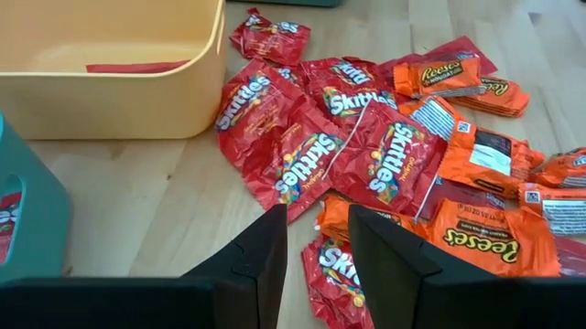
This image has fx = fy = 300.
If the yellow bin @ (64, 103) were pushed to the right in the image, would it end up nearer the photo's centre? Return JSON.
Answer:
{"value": "yes"}
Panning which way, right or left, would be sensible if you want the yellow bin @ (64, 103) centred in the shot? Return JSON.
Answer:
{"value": "left"}
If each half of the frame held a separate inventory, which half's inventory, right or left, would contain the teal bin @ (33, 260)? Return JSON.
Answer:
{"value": "left"}
